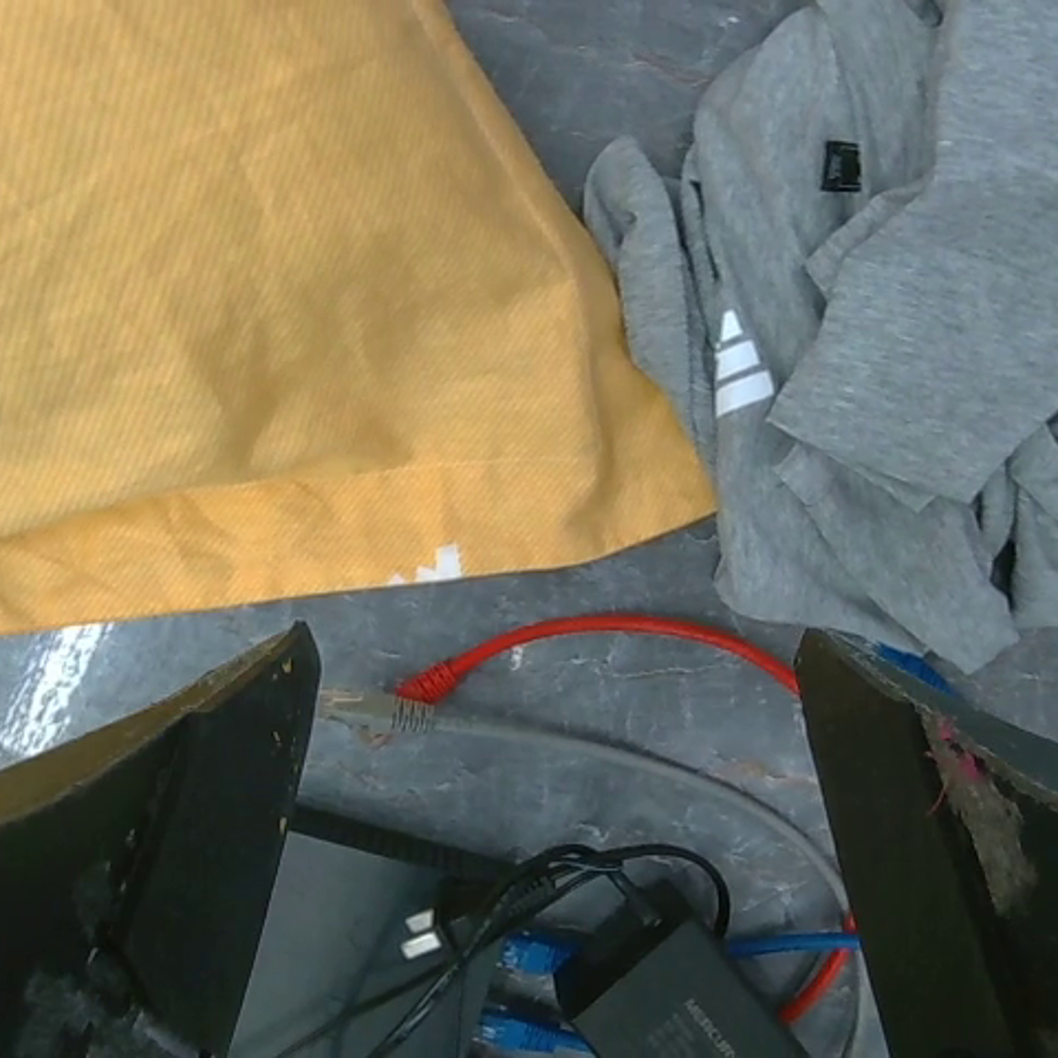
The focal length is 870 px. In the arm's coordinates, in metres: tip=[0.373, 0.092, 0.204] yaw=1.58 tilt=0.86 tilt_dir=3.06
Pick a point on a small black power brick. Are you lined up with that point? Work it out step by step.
Small black power brick: at (651, 990)
Where the gripper would land if it went straight down: (510, 579)
Error right in the image ~ 0.047 m
Error up in the image ~ -0.142 m
Image right, in the arm's axes = (cos(yaw), sin(yaw)) = (cos(1.58), sin(1.58)) = (-0.009, 1.000)
Image up, in the arm's axes = (-sin(yaw), cos(yaw)) = (-1.000, -0.009)
Move = error right * image right + error up * image up = 0.047 * (-0.009, 1.000) + (-0.142) * (-1.000, -0.009) = (0.142, 0.048) m
Goal = tip + move = (0.373, 0.092) + (0.142, 0.048) = (0.515, 0.140) m
Distance to move = sqrt(0.142**2 + 0.048**2) = 0.150 m
Lined up (within 0.02 m)? 0.150 >= 0.02, so no
